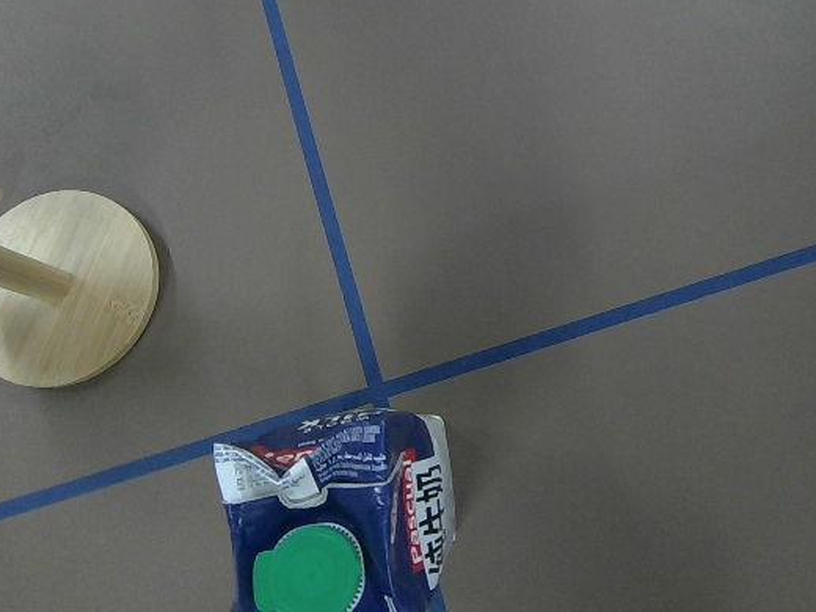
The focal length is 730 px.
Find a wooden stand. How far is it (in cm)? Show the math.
Location: (57, 294)
Edge pixels: (35, 198), (81, 380)
Apparent span = sqrt((81 - 35)^2 + (380 - 198)^2) = 188 px
Actual span: about 12.6 cm
Depth = focal length * actual span / apparent span = 730 * 12.6 / 188 = 48.9 cm
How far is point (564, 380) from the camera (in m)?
0.448
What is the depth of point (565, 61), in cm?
50.1
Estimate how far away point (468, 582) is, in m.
0.423
